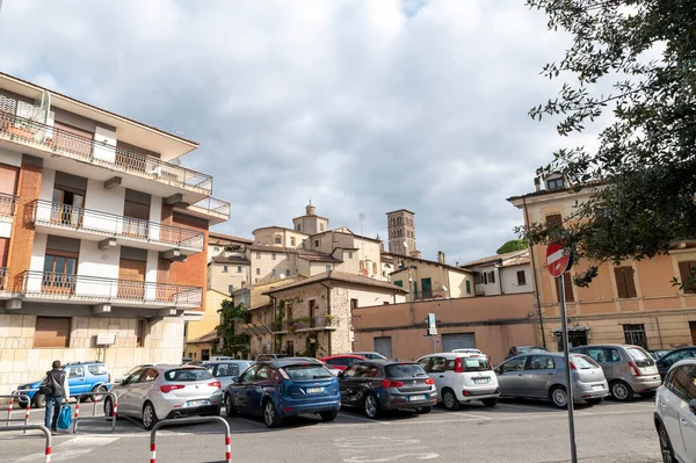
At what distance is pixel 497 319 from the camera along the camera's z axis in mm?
28125

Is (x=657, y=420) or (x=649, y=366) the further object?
(x=649, y=366)

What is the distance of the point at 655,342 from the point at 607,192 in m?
24.2

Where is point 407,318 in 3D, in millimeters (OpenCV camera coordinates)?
(4149, 6043, 31859)

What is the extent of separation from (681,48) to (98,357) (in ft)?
80.1

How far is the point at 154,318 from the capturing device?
80.1 feet

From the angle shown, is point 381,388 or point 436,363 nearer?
point 381,388

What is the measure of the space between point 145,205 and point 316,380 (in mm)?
18229

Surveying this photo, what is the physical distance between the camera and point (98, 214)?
22.8m

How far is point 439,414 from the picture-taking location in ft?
40.5

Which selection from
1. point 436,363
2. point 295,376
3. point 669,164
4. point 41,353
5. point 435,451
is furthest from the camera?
point 41,353

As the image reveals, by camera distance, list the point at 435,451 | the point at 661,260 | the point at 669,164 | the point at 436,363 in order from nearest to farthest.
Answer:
1. the point at 669,164
2. the point at 435,451
3. the point at 436,363
4. the point at 661,260

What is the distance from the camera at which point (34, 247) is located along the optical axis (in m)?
20.7

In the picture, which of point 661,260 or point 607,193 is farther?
point 661,260

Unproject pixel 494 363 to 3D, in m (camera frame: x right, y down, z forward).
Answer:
(8.69, 7.83, 27.16)

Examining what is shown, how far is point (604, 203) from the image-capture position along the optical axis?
6.48m

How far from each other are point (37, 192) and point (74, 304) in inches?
212

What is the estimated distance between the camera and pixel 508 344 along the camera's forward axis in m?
27.5

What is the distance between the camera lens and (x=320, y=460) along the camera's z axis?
25.0 feet

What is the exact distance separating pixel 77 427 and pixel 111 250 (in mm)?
13389

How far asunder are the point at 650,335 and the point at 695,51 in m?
25.5

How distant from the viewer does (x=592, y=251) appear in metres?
6.67

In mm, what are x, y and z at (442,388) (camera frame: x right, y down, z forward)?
(2749, 4553, 13336)
